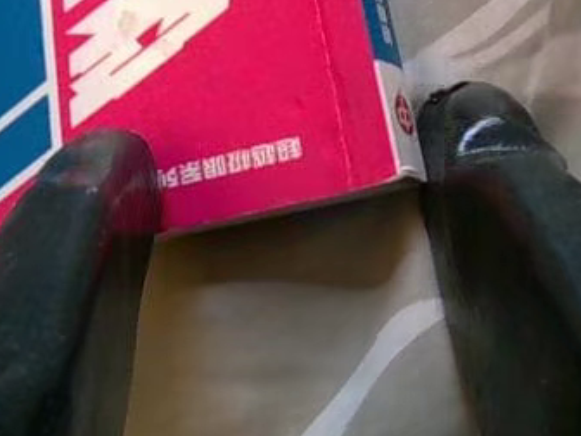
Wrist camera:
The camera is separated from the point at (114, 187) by 9 cm.
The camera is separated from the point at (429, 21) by 9 cm.
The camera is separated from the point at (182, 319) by 10 cm.
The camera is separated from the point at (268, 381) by 10 cm.
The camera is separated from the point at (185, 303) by 11 cm.
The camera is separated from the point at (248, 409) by 10 cm.
